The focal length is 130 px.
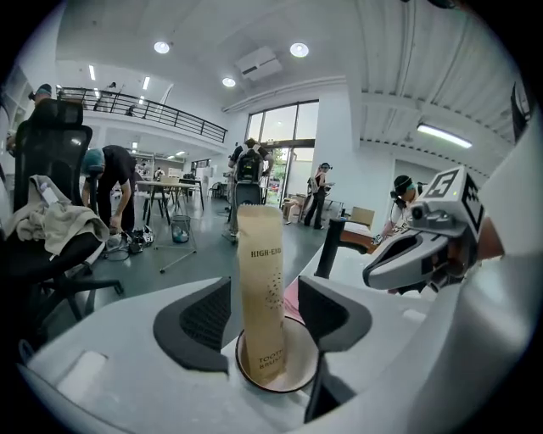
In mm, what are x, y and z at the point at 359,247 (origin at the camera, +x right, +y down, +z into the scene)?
(231, 84, 289)

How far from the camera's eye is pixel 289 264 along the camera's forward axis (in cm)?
136.7

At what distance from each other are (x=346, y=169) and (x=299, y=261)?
3.089 m

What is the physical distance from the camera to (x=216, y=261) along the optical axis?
3.598 ft

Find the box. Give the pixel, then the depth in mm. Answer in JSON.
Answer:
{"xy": [261, 289], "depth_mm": 100}

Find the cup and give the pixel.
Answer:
(297, 377)

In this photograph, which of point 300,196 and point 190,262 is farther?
point 300,196

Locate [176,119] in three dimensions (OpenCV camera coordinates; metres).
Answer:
(-3.599, -3.685, 3.621)

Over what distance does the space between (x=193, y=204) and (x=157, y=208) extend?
1.255 m

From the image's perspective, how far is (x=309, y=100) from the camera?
3733 millimetres

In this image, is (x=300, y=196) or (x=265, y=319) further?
(x=300, y=196)

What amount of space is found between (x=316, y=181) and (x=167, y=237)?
294.3cm

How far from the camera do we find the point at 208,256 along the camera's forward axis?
1150 mm

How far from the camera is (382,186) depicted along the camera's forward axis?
8.994 feet

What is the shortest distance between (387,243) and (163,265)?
4.265 ft

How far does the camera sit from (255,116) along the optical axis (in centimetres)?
506.2

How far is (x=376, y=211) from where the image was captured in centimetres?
286.5

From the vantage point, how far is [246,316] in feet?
0.305

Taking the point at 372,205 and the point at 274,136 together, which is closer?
the point at 372,205
